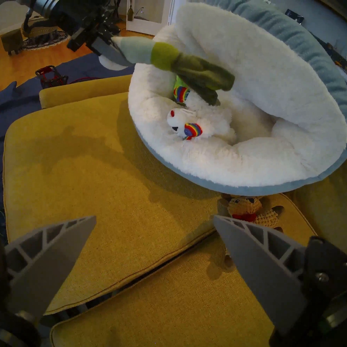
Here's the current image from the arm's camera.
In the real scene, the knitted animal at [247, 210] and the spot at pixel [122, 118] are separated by 419 millimeters, point to point.
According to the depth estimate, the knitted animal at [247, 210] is 364 millimeters from the camera.
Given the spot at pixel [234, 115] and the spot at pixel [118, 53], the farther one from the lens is the spot at pixel [234, 115].
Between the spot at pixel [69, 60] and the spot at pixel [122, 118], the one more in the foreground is the spot at pixel [122, 118].
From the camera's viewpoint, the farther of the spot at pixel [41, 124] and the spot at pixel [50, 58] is the spot at pixel [50, 58].
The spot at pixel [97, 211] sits 336 millimeters from the camera.
